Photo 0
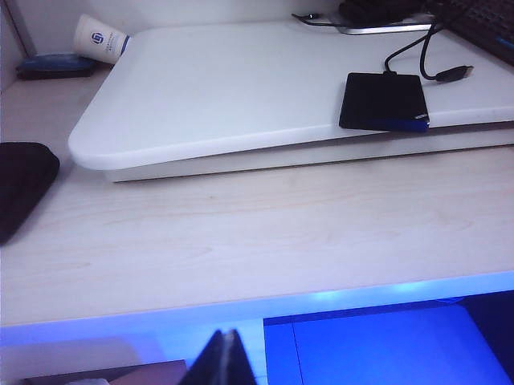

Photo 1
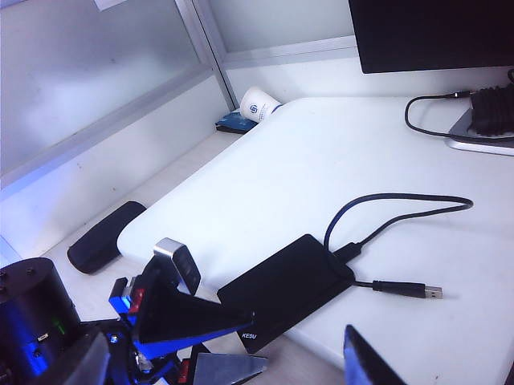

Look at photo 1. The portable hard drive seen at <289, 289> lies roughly two hundred fifty-five millimetres from the fingertips.
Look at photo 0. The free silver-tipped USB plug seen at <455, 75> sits four hundred thirty-four millimetres from the gripper's fingertips.
